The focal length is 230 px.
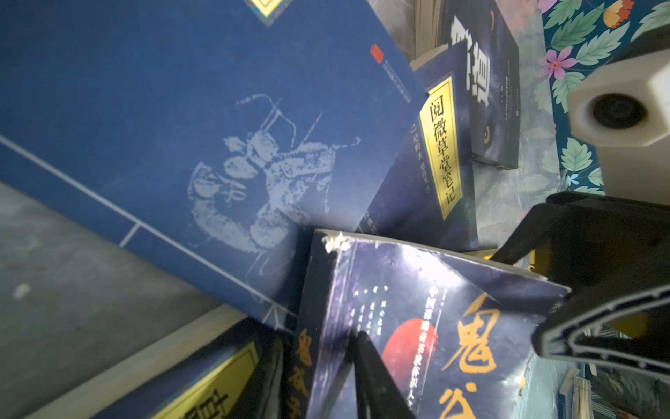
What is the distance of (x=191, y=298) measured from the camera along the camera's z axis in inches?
3.52

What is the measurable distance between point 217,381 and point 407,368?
0.08m

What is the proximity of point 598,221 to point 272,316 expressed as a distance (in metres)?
0.19

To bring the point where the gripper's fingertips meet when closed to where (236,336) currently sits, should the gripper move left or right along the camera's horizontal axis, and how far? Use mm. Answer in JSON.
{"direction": "left", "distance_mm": 32}

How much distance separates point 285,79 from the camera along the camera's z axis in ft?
0.28

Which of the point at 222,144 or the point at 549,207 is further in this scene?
the point at 549,207

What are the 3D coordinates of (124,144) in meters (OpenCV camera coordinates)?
(-0.053, -0.016, 0.062)

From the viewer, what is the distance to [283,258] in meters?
0.08

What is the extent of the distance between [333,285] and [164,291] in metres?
0.06

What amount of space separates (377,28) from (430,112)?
63 mm

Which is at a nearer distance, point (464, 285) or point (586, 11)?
point (464, 285)

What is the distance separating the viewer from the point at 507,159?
11.11 inches

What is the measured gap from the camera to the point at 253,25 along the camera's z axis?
7.9cm

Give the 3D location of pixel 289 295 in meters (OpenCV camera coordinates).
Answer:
(-0.012, 0.028, 0.084)

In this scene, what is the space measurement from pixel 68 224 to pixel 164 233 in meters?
0.03

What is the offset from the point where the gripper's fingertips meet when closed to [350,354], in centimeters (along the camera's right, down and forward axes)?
(1.0, -0.2, -1.1)

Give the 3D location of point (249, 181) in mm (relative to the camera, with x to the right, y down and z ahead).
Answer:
(-24, -9, 77)

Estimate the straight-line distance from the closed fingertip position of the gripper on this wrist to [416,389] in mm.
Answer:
50

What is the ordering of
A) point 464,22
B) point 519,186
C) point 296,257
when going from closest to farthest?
point 296,257, point 464,22, point 519,186

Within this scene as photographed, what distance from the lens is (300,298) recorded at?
8.6cm

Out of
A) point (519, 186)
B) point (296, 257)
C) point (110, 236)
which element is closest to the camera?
point (110, 236)

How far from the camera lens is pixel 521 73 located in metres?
0.37

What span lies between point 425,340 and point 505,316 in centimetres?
5.3

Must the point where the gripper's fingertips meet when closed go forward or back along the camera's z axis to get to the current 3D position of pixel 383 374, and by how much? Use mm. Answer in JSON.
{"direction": "back", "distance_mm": 26}

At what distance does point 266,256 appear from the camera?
0.08 metres

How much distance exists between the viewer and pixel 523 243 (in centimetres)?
14.9

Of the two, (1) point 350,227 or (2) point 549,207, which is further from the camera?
(2) point 549,207
